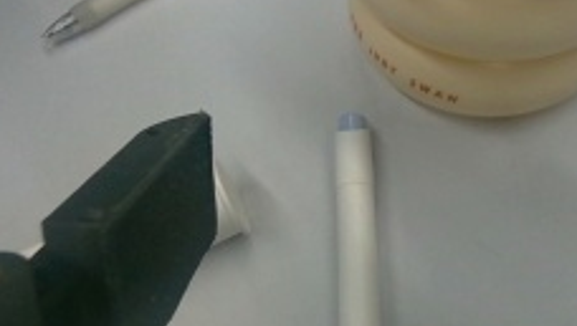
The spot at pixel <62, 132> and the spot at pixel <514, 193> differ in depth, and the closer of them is the spot at pixel <514, 193>.
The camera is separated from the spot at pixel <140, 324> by 7.7cm.
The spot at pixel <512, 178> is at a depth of 18.1cm.
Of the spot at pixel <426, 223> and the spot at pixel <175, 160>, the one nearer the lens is the spot at pixel <175, 160>.
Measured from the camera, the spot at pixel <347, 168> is 18.7cm away.
